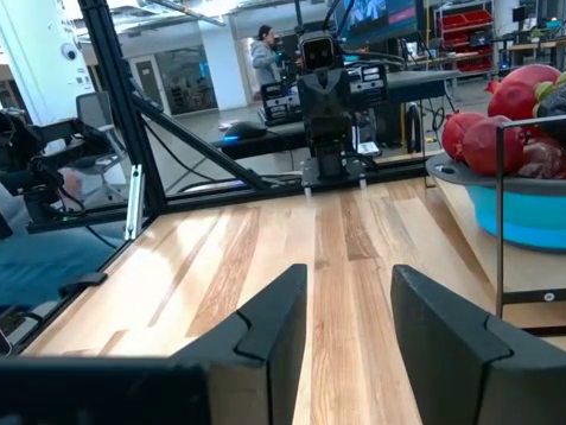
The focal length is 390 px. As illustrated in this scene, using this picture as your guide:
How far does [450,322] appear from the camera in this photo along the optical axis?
0.223ft

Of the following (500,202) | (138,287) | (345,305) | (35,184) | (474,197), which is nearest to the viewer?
(500,202)

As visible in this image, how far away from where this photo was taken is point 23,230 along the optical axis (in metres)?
0.878

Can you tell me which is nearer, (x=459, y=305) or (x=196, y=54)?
(x=459, y=305)

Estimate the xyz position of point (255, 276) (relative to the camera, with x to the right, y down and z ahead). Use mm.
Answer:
(-33, 80, 489)

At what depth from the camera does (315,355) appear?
337mm

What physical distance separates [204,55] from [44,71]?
189.9 centimetres

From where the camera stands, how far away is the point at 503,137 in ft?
0.916

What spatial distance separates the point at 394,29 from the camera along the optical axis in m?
1.044

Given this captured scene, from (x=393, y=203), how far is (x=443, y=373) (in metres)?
0.578

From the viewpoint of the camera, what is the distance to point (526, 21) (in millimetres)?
4346

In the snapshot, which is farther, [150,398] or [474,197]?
[474,197]

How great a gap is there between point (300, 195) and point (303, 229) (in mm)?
165

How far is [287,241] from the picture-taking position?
566mm

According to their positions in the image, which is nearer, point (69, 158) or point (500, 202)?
point (500, 202)

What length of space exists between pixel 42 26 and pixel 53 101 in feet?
1.766

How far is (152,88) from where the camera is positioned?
4615 mm

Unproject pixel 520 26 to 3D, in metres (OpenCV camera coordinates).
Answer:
(2.827, -2.216, 4.356)

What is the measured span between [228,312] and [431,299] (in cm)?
36.9

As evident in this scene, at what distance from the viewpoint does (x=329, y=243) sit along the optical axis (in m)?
0.536

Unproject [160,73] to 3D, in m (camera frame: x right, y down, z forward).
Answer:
(-1.402, -1.611, 4.583)

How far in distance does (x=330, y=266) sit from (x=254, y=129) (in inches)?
28.45

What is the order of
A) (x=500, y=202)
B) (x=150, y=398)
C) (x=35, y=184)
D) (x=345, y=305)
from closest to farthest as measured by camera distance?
(x=150, y=398)
(x=500, y=202)
(x=345, y=305)
(x=35, y=184)
